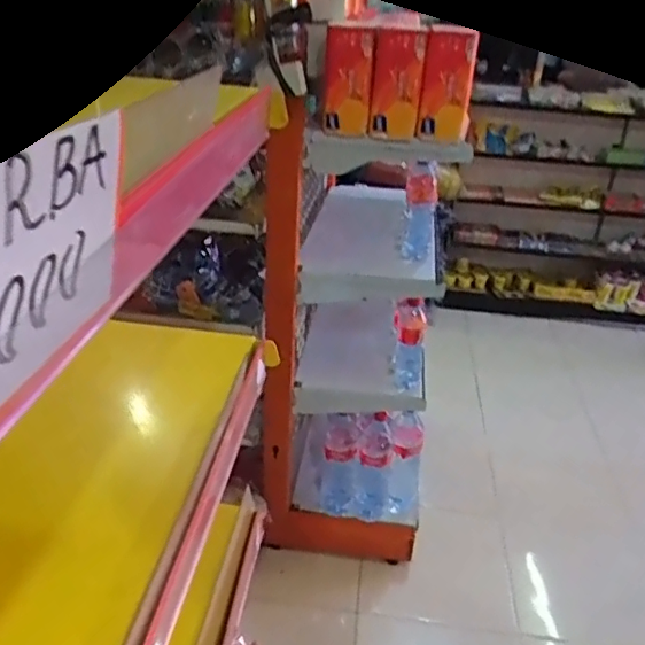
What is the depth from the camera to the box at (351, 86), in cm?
126.1
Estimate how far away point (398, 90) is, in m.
1.19
